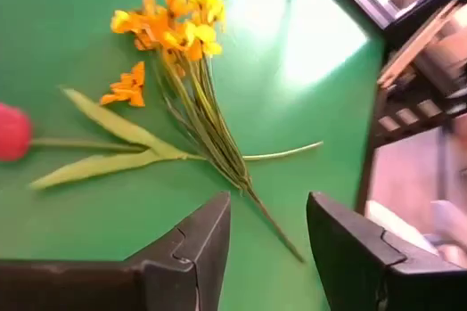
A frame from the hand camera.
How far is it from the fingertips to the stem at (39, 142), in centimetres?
approximately 18.2 cm
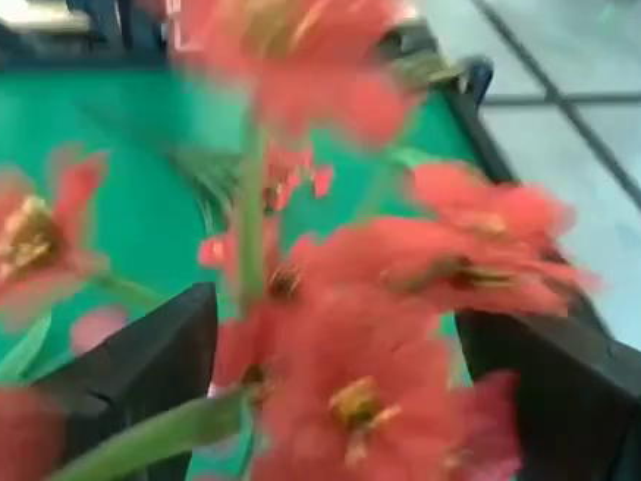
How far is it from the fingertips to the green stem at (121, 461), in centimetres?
approximately 5.8 cm
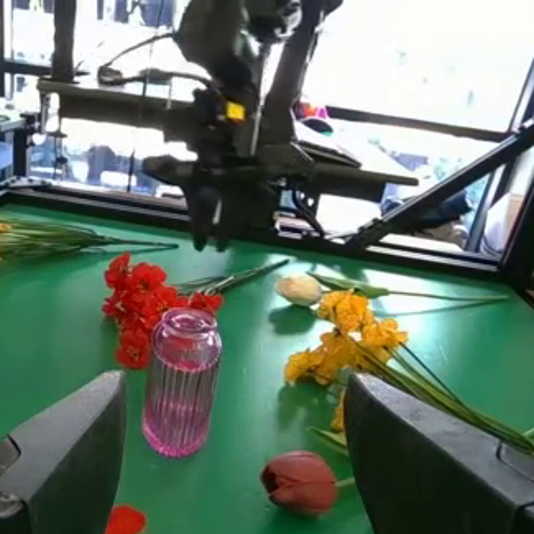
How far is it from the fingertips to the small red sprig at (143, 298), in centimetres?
approximately 32.4 cm
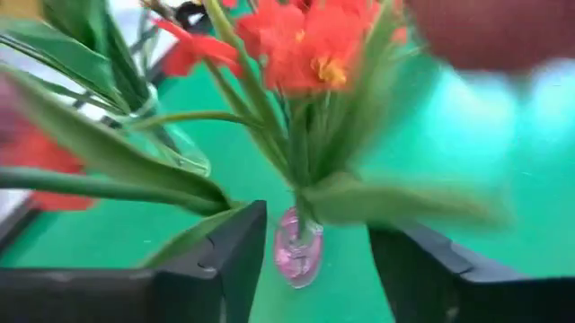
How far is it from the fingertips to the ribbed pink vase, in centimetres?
approximately 19.5 cm
